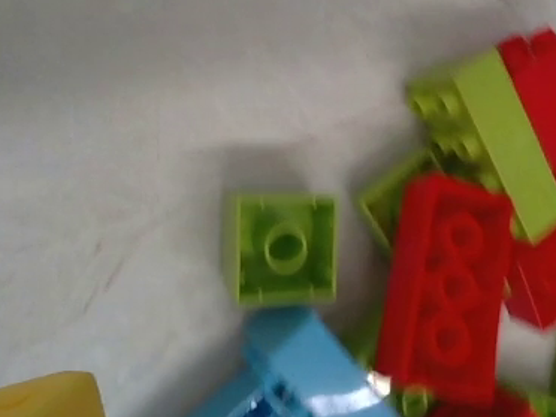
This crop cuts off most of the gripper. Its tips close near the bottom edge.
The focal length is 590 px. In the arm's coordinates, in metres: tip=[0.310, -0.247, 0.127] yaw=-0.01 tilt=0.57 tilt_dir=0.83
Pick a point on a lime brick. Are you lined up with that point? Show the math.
Lime brick: pixel (280, 260)
Where the gripper would land: (223, 289)
Error right in the picture ≈ 0.016 m
Error up in the picture ≈ 0.008 m
Picture right, in the arm's axes = (cos(yaw), sin(yaw)) = (cos(-0.01), sin(-0.01)) = (1.000, -0.010)
Picture up, in the arm's axes = (-sin(yaw), cos(yaw)) = (0.010, 1.000)
Move = error right × picture right + error up × picture up = 0.016 × (1.000, -0.010) + 0.008 × (0.010, 1.000) = (0.016, 0.008) m
Target = tip + move = (0.310, -0.247) + (0.016, 0.008) = (0.326, -0.239) m
Length of the move = √(0.016² + 0.008²) = 0.018 m
Lined up (within 0.02 m)? 0.018 < 0.02, so yes
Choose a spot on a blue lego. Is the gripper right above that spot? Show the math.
Blue lego: pixel (313, 381)
Where the gripper would land: (223, 289)
Error right in the picture ≈ 0.022 m
Error up in the picture ≈ -0.027 m
Picture right, in the arm's axes = (cos(yaw), sin(yaw)) = (cos(-0.01), sin(-0.01)) = (1.000, -0.010)
Picture up, in the arm's axes = (-sin(yaw), cos(yaw)) = (0.010, 1.000)
Move = error right × picture right + error up × picture up = 0.022 × (1.000, -0.010) + (-0.027) × (0.010, 1.000) = (0.022, -0.027) m
Target = tip + move = (0.310, -0.247) + (0.022, -0.027) = (0.332, -0.274) m
Length of the move = √(0.022² + (-0.027)²) = 0.035 m
Lined up (within 0.02 m)? 0.035 ≥ 0.02, so no
